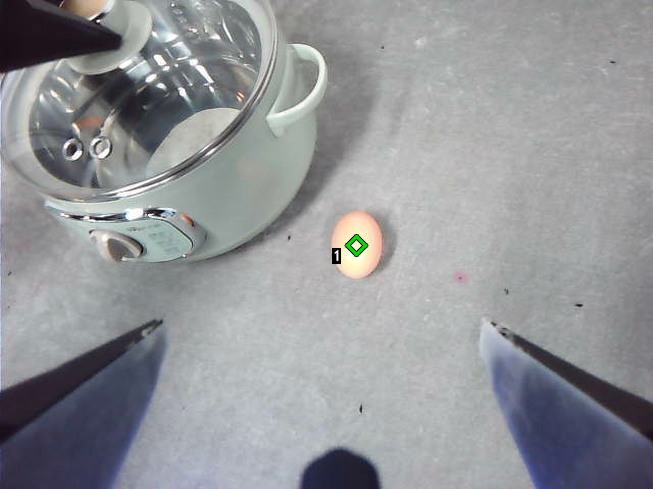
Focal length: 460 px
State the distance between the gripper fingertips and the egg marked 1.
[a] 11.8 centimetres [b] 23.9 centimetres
b
